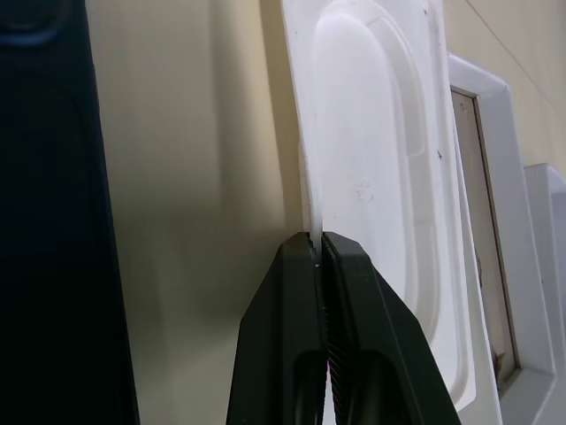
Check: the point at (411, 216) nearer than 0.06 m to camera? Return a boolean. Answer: False
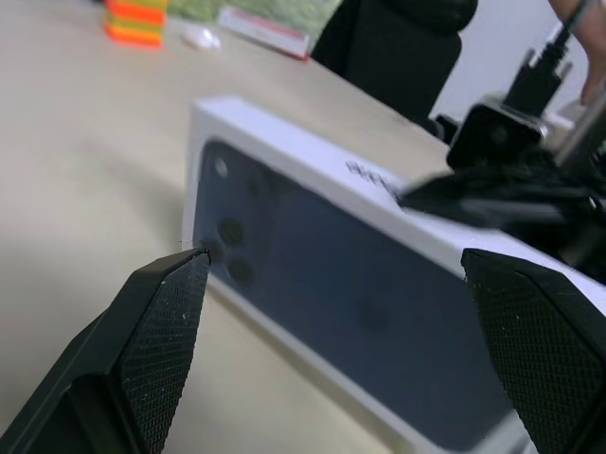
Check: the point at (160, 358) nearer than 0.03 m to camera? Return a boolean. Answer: False
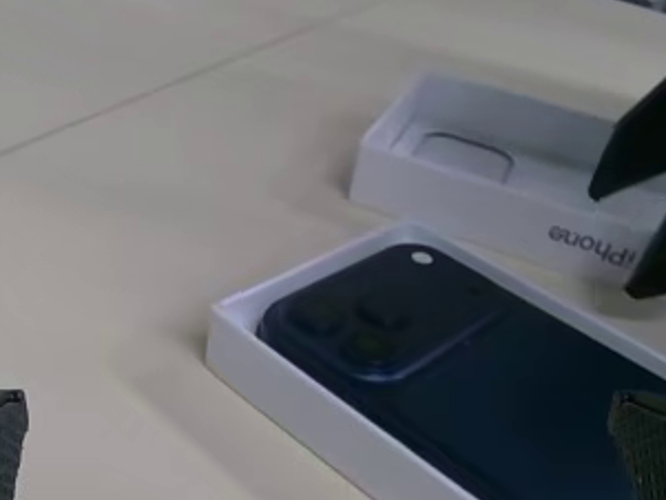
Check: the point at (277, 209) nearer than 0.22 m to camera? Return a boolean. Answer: False
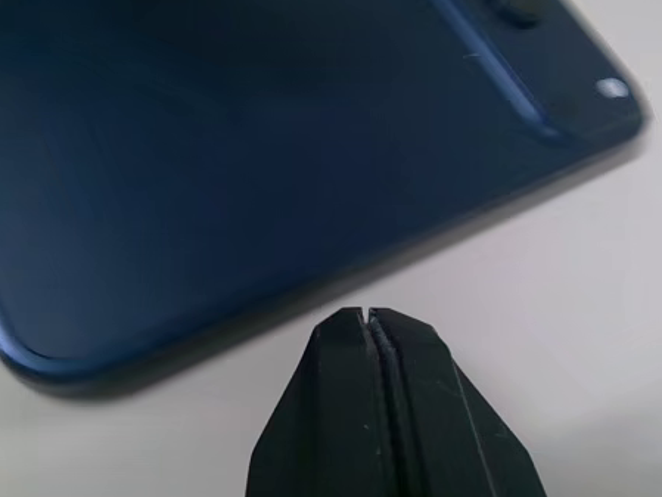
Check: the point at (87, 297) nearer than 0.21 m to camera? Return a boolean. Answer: True
